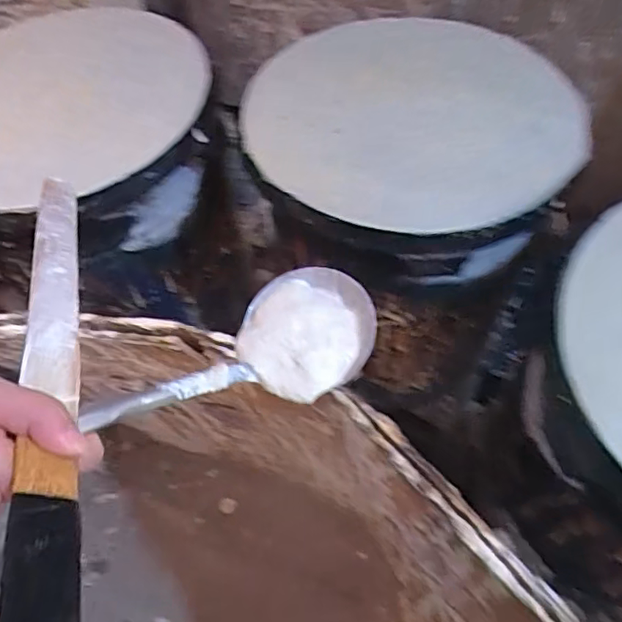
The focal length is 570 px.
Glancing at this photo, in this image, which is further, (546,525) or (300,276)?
(546,525)

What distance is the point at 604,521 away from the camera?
50.3cm

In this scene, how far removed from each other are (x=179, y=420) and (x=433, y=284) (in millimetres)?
597

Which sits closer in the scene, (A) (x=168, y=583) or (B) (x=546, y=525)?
(B) (x=546, y=525)

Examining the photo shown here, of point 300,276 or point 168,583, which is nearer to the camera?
point 300,276

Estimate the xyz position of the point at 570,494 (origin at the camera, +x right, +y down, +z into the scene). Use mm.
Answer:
(243, 172, 532)

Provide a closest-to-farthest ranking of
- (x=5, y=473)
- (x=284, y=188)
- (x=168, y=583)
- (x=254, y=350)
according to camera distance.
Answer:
1. (x=5, y=473)
2. (x=254, y=350)
3. (x=284, y=188)
4. (x=168, y=583)

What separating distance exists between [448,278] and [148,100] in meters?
0.398

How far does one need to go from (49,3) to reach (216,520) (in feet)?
3.523

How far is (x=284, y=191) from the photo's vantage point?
0.593 meters

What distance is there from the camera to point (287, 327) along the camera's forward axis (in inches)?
15.64

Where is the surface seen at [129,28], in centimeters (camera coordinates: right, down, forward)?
(-25.8, -40.2, 80.7)

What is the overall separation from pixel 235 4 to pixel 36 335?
1172mm

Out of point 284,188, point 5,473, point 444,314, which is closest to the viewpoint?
point 5,473

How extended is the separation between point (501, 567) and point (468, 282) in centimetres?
30.4

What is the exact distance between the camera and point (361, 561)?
3.901 feet

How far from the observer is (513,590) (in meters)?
0.461

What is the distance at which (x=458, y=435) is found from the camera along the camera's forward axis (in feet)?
3.227

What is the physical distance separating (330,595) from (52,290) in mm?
1045

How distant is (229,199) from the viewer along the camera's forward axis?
2.616ft

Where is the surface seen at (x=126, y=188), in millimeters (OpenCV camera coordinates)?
(-214, -143, 658)

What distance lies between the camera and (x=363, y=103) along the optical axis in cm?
67.1

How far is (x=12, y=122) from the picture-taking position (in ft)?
2.332
